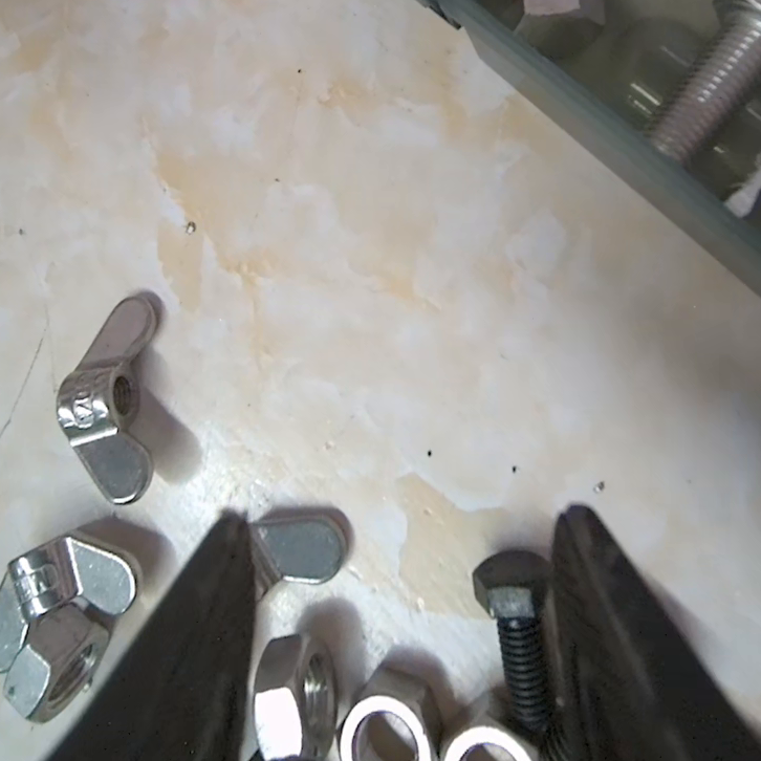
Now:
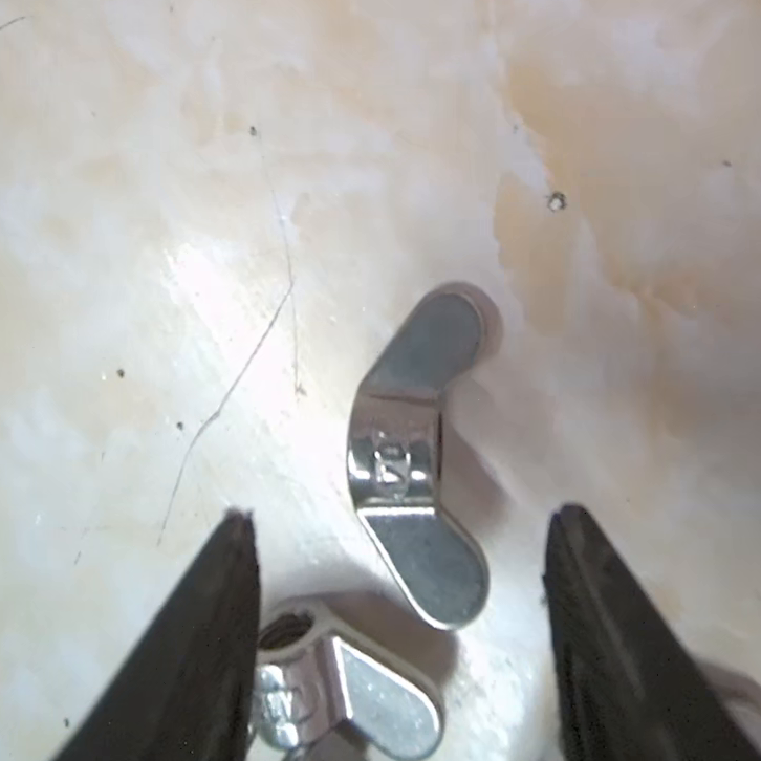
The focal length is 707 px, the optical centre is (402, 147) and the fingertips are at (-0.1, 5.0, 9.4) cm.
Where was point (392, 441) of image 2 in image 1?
[87, 395]
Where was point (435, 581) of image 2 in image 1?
[115, 474]
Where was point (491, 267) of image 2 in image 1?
[158, 278]
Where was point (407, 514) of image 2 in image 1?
[99, 438]
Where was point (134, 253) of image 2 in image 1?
out of view
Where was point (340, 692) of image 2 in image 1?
[72, 574]
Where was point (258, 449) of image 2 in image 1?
[35, 438]
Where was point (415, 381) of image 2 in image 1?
[104, 355]
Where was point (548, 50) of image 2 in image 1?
[177, 140]
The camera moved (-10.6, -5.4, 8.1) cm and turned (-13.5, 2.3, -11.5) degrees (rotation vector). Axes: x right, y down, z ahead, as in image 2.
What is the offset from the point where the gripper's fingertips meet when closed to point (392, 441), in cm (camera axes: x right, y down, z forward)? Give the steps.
Match in image 1: (87, 395)
Lens distortion: small
Corrected for the turn = (87, 395) rotated by (13.5, -2.3, 11.5) degrees = (41, 156)
Parallax in x = 41 - 392 = -351 px
Pixels from centre = 41 - 402 = -361 px
Depth = (focal length * move right - pixels from centre * move ahead) / parallax = (707 * (-10.6) - (-361) * 8.1) / (-351) = (-7494.2 - (-2924.1)) / (-351) = -4570.1 / (-351) = 13.0 cm
Right of the camera ~ -0.2 cm
Down from the camera ~ 5.1 cm
Offset = (right, down, depth) - fingertips = (-0.2, 5.1, 13.0) - (-0.1, 5.0, 9.4) = (-0.1, 0.1, 3.6) cm
Between the fingers? no
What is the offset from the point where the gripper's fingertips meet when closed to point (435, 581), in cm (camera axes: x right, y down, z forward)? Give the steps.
Match in image 1: (115, 474)
Lens distortion: small
Corrected for the turn = (115, 474) rotated by (13.5, -2.3, 11.5) degrees = (61, 232)
Parallax in x = 61 - 435 = -374 px
Pixels from centre = 61 - 402 = -341 px
Depth = (focal length * move right - pixels from centre * move ahead) / parallax = (707 * (-10.6) - (-341) * 8.1) / (-374) = (-7494.2 - (-2762.1)) / (-374) = -4732.1 / (-374) = 12.7 cm
Right of the camera ~ 0.6 cm
Down from the camera ~ 7.4 cm
Offset = (right, down, depth) - fingertips = (0.6, 7.4, 12.7) - (-0.1, 5.0, 9.4) = (0.7, 2.4, 3.3) cm
Between the fingers? no
